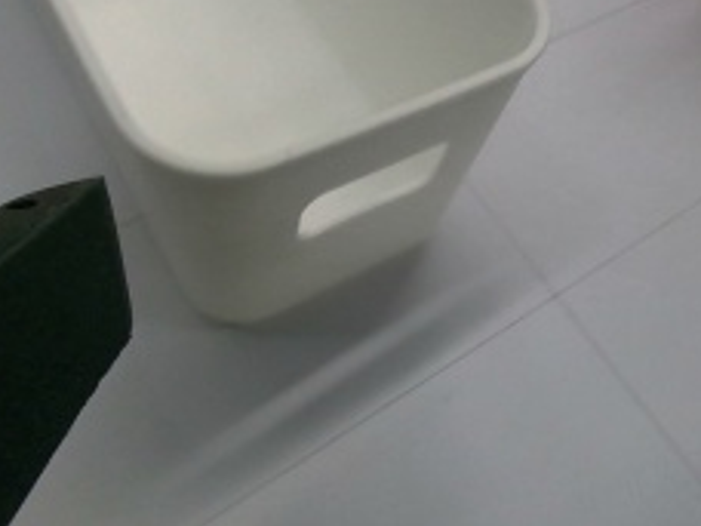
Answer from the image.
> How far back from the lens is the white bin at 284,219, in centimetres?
14.9 centimetres
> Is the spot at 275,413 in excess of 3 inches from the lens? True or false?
true
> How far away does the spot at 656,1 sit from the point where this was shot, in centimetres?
29.2 centimetres
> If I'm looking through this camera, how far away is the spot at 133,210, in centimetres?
22.0 centimetres
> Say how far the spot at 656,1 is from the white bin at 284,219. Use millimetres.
238 millimetres
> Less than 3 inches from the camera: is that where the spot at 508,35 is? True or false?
false
